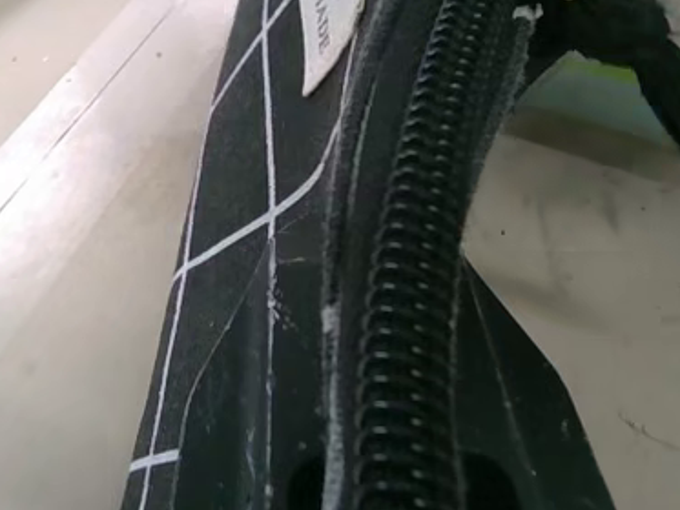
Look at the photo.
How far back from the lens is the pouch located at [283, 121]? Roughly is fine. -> 11 centimetres.
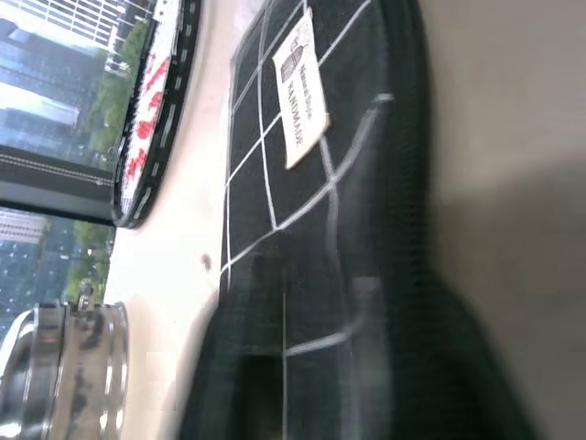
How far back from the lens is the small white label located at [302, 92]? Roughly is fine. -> 13 centimetres.
